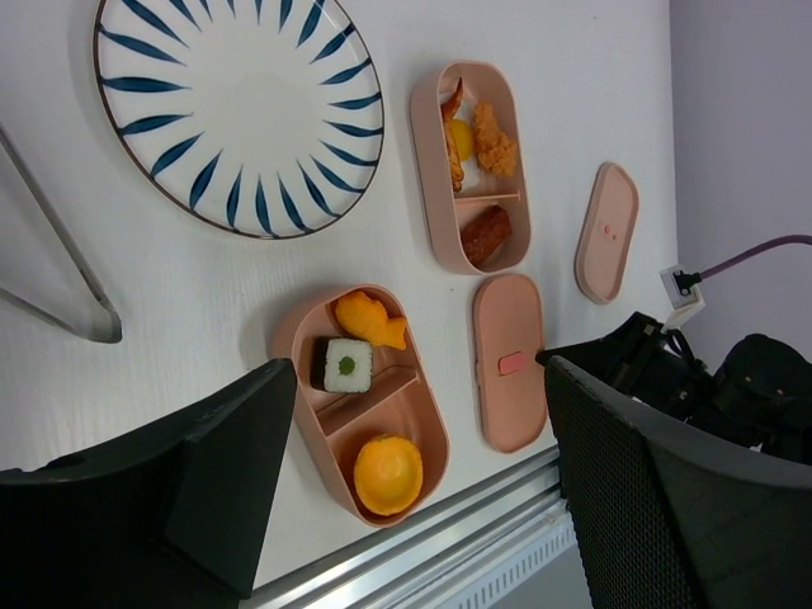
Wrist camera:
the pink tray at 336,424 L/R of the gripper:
left
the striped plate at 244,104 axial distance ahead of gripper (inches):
9.7
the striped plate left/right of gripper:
left
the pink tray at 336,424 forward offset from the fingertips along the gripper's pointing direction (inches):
3.5
